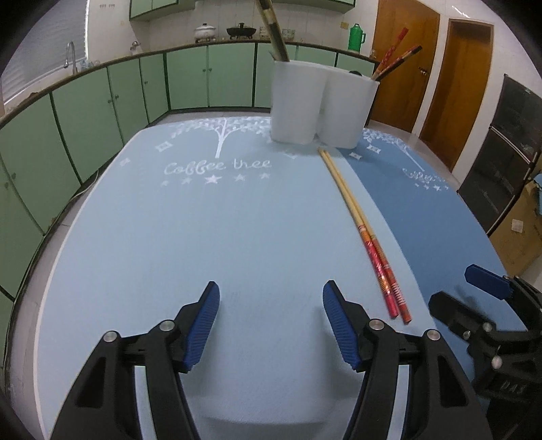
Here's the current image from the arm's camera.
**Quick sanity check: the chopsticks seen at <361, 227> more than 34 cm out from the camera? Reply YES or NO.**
NO

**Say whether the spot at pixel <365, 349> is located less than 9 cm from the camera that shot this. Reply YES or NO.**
YES

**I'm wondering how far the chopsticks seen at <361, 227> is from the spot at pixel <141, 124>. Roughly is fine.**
195 cm or so.

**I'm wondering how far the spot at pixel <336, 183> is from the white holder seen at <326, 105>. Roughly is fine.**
Somewhere around 12 cm.

